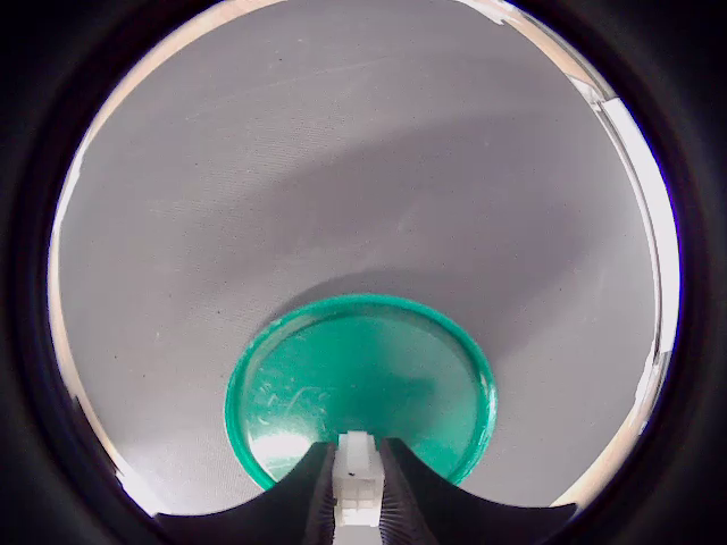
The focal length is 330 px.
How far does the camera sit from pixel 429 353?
0.090 m

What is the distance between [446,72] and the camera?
0.097 metres

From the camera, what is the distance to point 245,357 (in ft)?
0.275

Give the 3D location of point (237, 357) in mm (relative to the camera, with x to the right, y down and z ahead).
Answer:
(-38, 23, 87)

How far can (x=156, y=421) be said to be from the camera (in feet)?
0.267

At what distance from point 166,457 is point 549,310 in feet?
0.559

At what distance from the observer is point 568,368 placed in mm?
100

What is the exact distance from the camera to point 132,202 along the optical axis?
0.082 metres

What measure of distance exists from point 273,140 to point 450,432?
110 millimetres

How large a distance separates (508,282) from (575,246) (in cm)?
4.2

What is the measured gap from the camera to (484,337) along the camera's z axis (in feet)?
0.314

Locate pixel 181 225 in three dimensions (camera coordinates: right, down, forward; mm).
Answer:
(-60, -18, 85)

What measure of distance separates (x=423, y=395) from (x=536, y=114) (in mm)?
129

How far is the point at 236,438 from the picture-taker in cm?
8.2

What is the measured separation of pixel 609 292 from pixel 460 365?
94 millimetres

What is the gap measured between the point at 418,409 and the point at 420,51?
0.139 m

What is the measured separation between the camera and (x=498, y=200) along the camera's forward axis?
0.097 metres

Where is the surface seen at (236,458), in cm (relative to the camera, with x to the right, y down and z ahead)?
(-4.6, 6.3, 8.5)
